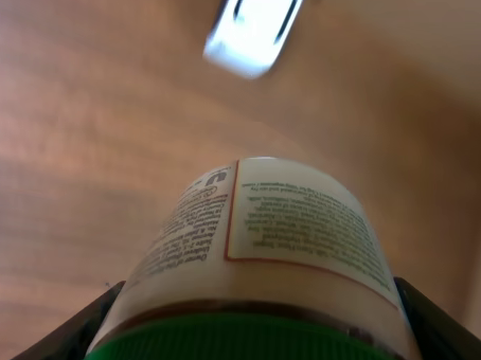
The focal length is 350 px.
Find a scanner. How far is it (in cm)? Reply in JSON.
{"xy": [253, 29], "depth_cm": 43.5}
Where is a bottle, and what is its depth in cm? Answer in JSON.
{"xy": [272, 240], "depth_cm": 7.1}
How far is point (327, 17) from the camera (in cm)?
57.5
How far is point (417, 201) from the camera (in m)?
0.713
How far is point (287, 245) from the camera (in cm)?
7.1
